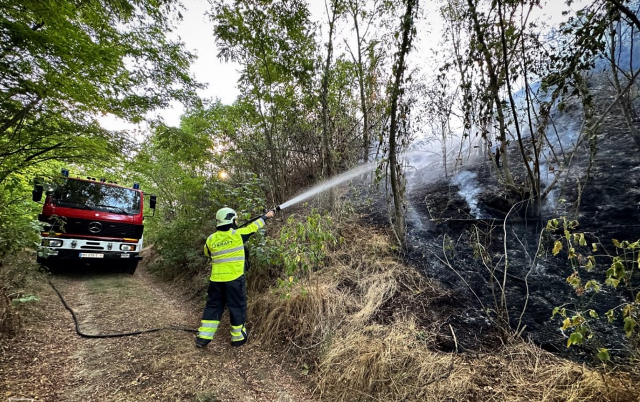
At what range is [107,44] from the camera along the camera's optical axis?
565cm

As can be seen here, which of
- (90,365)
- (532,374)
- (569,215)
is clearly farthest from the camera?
(569,215)

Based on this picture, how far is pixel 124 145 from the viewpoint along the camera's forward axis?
6062mm

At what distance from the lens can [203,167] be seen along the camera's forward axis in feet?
25.0

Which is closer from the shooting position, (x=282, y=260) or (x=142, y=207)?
(x=282, y=260)

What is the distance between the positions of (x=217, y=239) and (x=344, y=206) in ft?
9.80

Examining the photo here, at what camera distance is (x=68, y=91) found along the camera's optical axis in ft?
12.3

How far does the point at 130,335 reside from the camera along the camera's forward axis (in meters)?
3.36

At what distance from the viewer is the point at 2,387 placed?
217 centimetres

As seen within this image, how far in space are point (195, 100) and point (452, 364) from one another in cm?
896

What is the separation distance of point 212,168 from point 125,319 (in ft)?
18.5

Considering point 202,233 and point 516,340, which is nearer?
point 516,340

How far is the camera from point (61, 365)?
2.66 m

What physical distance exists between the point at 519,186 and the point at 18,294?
8.05 metres

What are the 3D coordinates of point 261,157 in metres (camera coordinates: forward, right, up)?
(6.88, -1.61, 1.19)

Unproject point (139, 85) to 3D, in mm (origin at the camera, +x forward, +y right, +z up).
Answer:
(7027, -5064, 3251)

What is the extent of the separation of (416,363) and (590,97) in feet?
12.2

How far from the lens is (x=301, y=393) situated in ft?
8.50

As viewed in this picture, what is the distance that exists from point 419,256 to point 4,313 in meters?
5.48

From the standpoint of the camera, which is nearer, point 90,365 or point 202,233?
point 90,365

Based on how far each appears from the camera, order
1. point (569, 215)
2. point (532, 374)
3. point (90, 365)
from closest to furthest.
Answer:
1. point (532, 374)
2. point (90, 365)
3. point (569, 215)

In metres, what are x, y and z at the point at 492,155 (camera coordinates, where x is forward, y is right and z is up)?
(5.23, 3.61, 0.95)

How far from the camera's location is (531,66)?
364 centimetres
